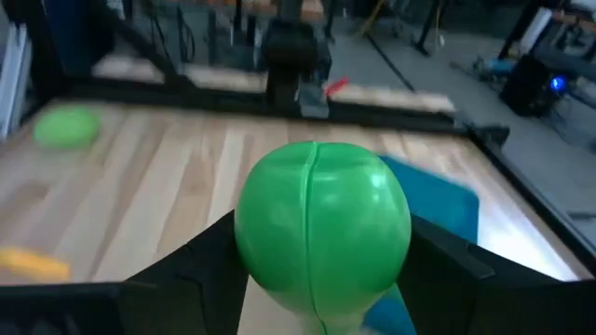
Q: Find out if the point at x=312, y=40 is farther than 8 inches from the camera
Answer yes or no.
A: Yes.
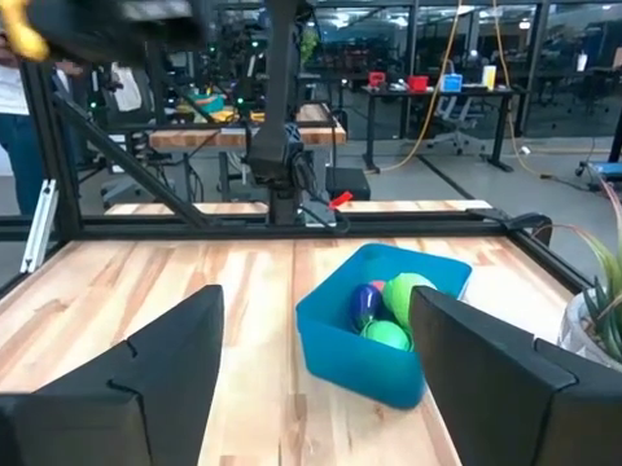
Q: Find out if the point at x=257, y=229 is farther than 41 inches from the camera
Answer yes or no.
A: No.
